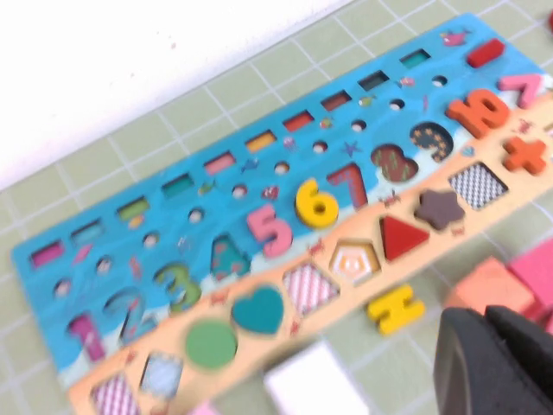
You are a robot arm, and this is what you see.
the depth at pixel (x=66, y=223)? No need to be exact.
427 mm, roughly.

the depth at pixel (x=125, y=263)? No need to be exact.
403 mm, roughly.

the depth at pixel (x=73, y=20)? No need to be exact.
393 mm, roughly.

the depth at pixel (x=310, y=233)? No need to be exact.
402 mm, roughly.

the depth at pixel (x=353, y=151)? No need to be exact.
434 mm, roughly.

